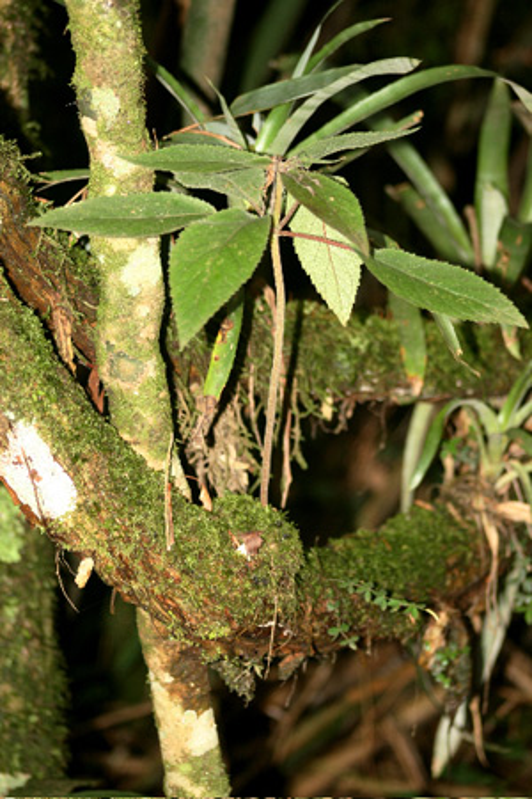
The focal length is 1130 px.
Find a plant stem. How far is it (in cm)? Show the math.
Pixel: (275, 345)
Opposite edges: (265, 505), (279, 181)
Apparent span = √((279 − 265)² + (505 − 181)²) = 324 px
Actual span ≈ 23.0 cm
Distance from the camera = focal length × actual span / apparent span = 1130 × 23.0 / 324 = 80.2 cm
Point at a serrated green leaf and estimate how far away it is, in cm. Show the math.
Pixel: (128, 215)
Opposite edges: (29, 222), (213, 210)
Apparent span = √((213 − 29)² + (222 − 210)²) = 184 px
Actual span ≈ 12.2 cm
Distance from the camera = focal length × actual span / apparent span = 1130 × 12.2 / 184 = 74.9 cm
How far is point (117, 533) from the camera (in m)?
0.827
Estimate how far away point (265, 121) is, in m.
1.022
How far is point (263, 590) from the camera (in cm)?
85.4
